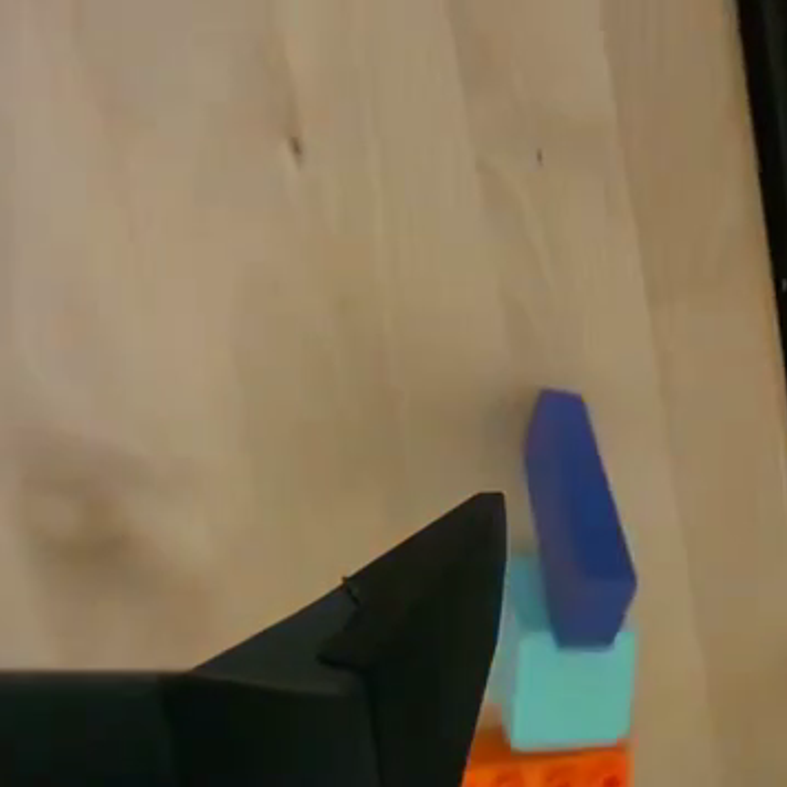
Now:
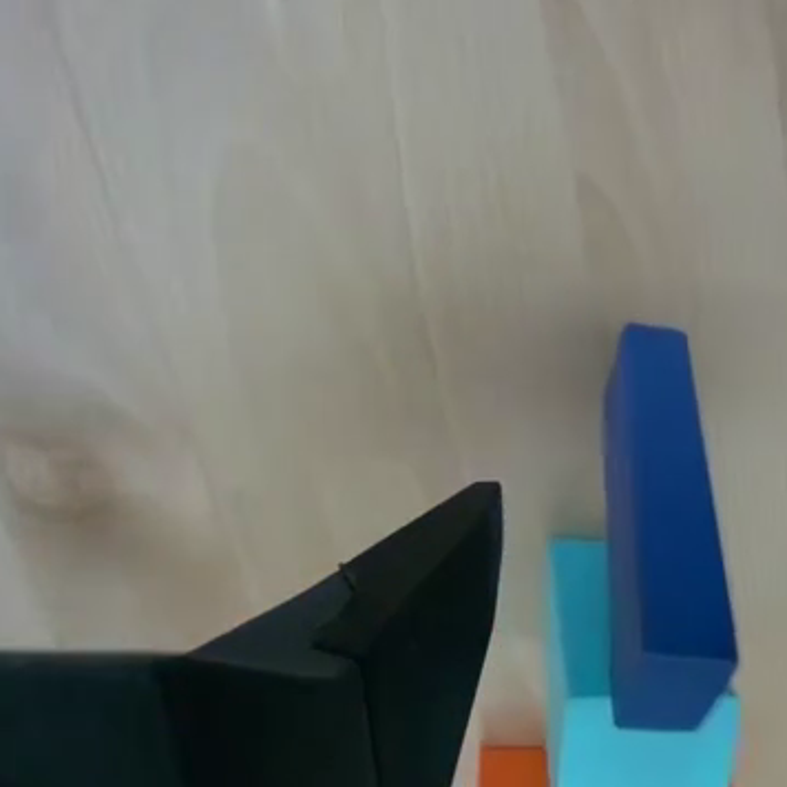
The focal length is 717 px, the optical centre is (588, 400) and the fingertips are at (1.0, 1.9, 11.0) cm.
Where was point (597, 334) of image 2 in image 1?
[516, 397]
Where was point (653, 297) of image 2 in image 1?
[556, 372]
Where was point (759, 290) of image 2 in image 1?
[630, 366]
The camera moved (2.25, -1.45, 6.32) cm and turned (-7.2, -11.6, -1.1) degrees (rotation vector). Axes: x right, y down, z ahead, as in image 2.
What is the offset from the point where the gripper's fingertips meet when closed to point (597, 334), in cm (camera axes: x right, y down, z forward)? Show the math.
Same point in image 1: (516, 397)
Lens distortion: small
With the camera's turn undone = (516, 397) rotated by (7.2, 11.6, 1.1) degrees = (663, 306)
Disparity in x = 663 - 597 = 66 px
Pixels from centre = 663 - 588 = 75 px
Depth = (focal length * move right - pixels from centre * move ahead) / disparity = (717 * 2.25 - 75 * 6.32) / 66 = (1613.25 - 474) / 66 = 1139.25 / 66 = 17.3 cm
Right of the camera = (x - centre x) * depth / focal length = (597 - 588) * 17.3 / 717 = 0.2 cm
Down from the camera = (y - centre y) * depth / focal length = (334 - 400) * 17.3 / 717 = -1.6 cm
From the fingertips = (right, down, depth) - fingertips = (0.2, -1.6, 17.3) - (1.0, 1.9, 11.0) = (-0.8, -3.5, 6.3) cm
Between the fingers? no
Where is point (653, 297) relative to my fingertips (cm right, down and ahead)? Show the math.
Same point in image 1: (556, 372)
Lens distortion: small
With the camera's turn undone = (556, 372) rotated by (7.2, 11.6, 1.1) degrees = (704, 280)
Disparity in x = 704 - 653 = 51 px
Pixels from centre = 704 - 588 = 116 px
Depth = (focal length * move right - pixels from centre * move ahead) / disparity = (717 * 2.25 - 116 * 6.32) / 51 = (1613.25 - 733.12) / 51 = 880.13 / 51 = 17.3 cm
Right of the camera = (x - centre x) * depth / focal length = (653 - 588) * 17.3 / 717 = 1.6 cm
Down from the camera = (y - centre y) * depth / focal length = (297 - 400) * 17.3 / 717 = -2.5 cm
From the fingertips = (right, down, depth) - fingertips = (1.6, -2.5, 17.3) - (1.0, 1.9, 11.0) = (0.6, -4.4, 6.3) cm
Between the fingers? no
